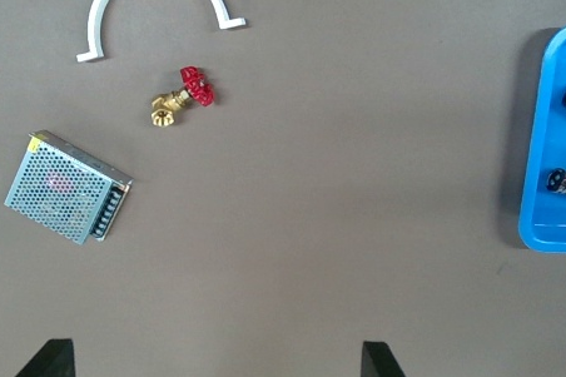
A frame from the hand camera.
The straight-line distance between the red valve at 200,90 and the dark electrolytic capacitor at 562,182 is 17.0 inches.
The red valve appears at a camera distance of 21.6 inches.
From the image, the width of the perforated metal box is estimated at 5.1 inches.
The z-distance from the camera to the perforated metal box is 23.5 inches.
